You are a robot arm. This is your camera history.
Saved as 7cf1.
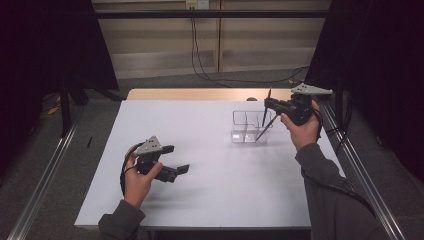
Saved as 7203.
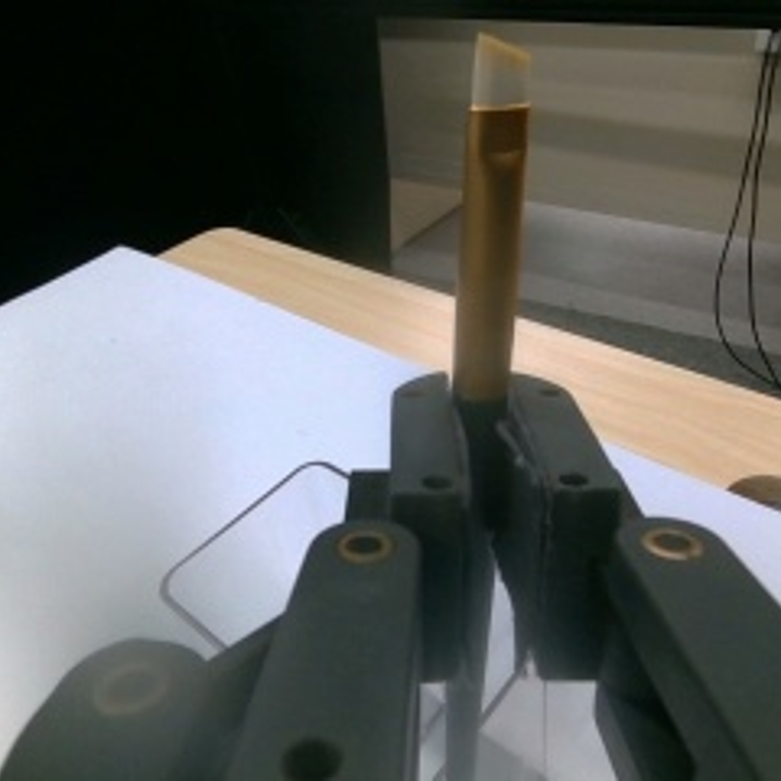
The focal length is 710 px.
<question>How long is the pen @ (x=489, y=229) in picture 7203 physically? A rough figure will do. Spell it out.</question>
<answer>five centimetres</answer>
